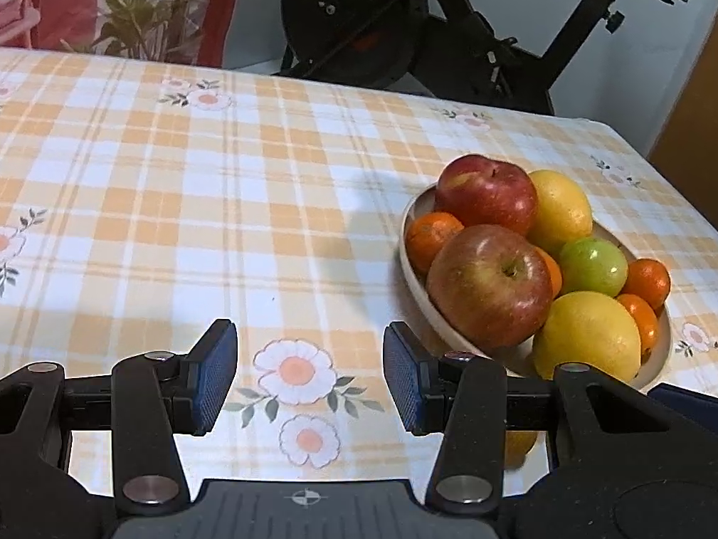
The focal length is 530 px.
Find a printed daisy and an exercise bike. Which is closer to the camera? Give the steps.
Printed daisy: at (300, 375), depth ≈ 24.4 cm
Exercise bike: at (359, 25), depth ≈ 136.9 cm
Compare the depths: 24.4 < 136.9
Closer to the camera: printed daisy
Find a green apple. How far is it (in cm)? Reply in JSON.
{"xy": [593, 263], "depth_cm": 29.0}
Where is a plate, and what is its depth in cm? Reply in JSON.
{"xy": [521, 359], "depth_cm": 26.8}
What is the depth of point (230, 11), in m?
1.062
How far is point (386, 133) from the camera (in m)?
0.460
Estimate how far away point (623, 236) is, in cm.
41.0
